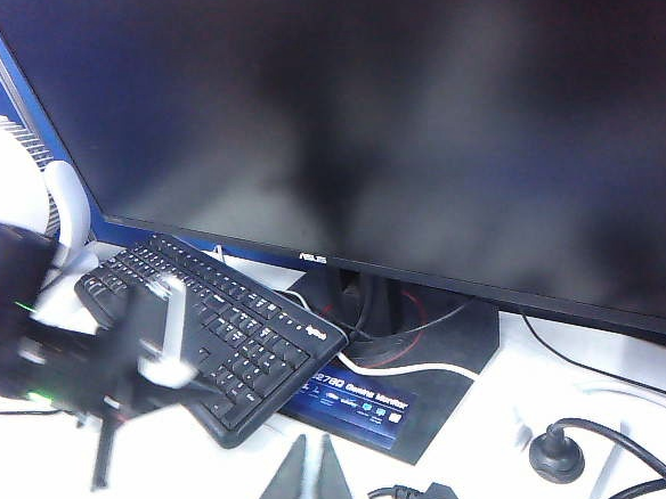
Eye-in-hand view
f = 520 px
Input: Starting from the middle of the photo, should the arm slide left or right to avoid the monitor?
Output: left
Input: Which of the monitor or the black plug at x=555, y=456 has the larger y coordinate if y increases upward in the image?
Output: the monitor
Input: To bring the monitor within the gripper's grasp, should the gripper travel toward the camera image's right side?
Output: yes
